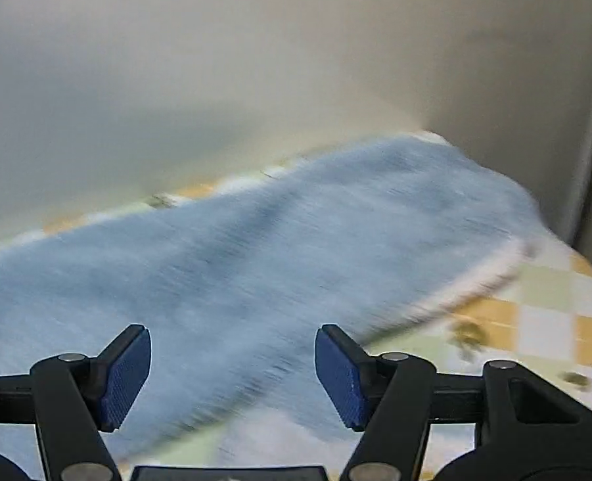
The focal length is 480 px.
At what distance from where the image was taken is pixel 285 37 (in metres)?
0.429

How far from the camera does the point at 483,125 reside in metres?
0.637

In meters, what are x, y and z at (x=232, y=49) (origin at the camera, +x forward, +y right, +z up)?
(0.409, -0.054, 0.175)

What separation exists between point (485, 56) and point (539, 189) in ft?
1.222

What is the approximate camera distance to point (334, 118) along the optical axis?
20.39 inches

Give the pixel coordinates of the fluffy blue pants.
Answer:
[167, 268]

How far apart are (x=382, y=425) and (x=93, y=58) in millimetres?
368

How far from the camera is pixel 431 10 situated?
1.590 feet

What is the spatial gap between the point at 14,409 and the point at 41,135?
352 mm

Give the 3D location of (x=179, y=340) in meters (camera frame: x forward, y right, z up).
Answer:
(0.301, -0.075, -0.066)

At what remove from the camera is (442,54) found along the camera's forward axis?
529 mm

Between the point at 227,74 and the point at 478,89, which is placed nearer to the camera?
the point at 227,74

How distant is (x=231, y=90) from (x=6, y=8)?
22.4 centimetres

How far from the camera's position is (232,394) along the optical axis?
10.82 inches

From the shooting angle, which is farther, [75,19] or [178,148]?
[178,148]

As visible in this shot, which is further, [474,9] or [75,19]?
[474,9]

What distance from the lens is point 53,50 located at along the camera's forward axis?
318 millimetres

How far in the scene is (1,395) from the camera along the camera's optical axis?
75 mm
